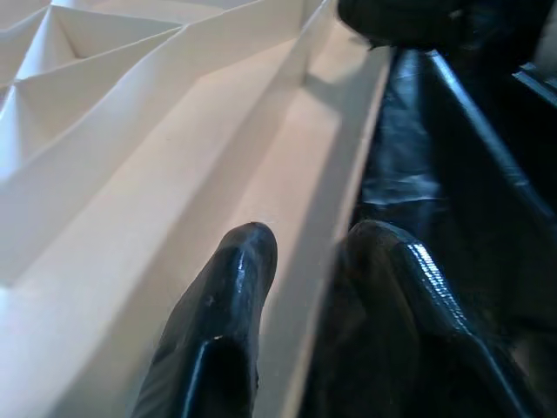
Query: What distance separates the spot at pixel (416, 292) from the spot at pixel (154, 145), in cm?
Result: 12.6 cm
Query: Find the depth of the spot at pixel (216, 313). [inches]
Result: 2.4 in
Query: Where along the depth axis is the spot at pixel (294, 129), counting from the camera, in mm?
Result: 179 mm
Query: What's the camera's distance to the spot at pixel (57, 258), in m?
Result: 0.118 m
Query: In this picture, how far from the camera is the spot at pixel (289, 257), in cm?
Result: 12.1 cm
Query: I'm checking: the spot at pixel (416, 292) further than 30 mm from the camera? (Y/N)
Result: Y
